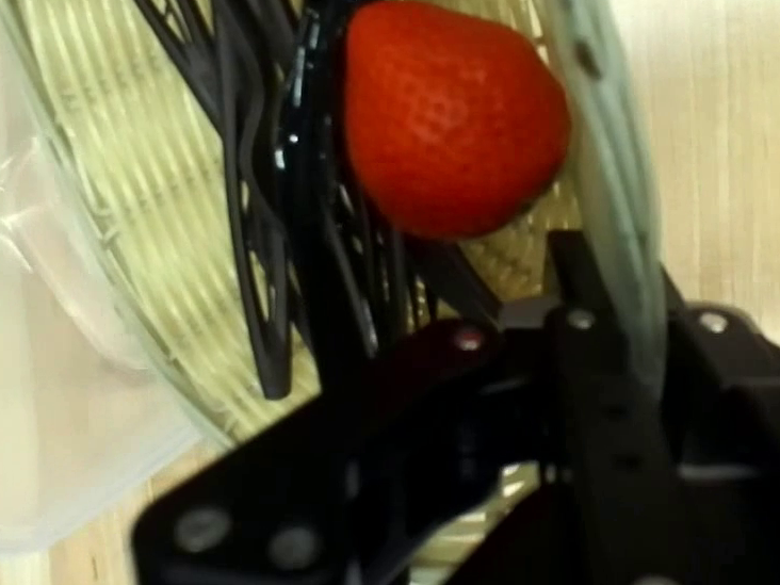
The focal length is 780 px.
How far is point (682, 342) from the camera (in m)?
0.123
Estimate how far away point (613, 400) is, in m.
0.098
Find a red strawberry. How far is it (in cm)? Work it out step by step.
Pixel: (453, 120)
Edges: (457, 11), (457, 240)
Apparent size = 240 - 11 = 229 px
True size ≈ 4.7 cm
Distance from the camera = focal length × true size / apparent size = 780 × 4.7 / 229 = 16.0 cm
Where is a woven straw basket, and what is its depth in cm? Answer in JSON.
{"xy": [102, 110], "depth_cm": 21.2}
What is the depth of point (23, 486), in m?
0.358
